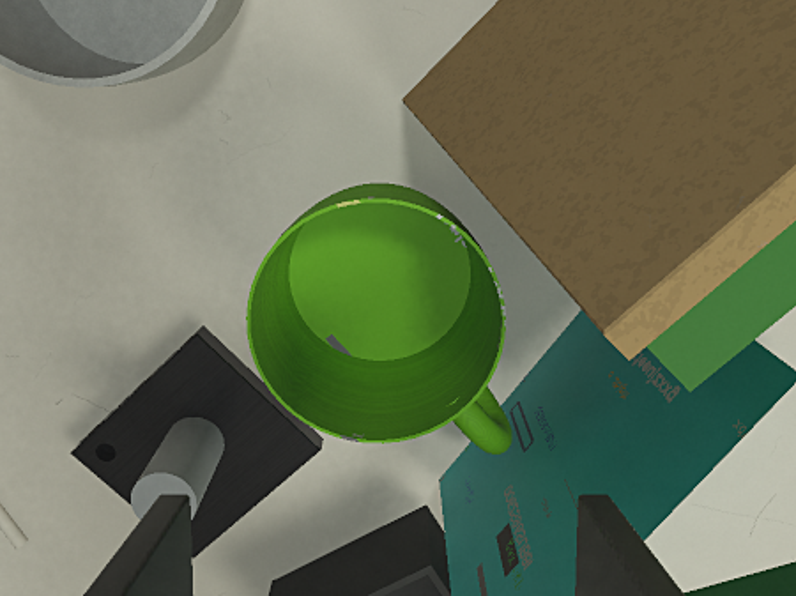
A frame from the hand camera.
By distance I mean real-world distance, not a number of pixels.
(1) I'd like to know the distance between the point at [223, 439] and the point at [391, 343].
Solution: Around 8 centimeters
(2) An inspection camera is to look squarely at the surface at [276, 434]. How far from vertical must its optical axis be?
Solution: Around 0°
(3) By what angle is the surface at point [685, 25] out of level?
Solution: Around 73°
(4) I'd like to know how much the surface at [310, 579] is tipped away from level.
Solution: Around 90°
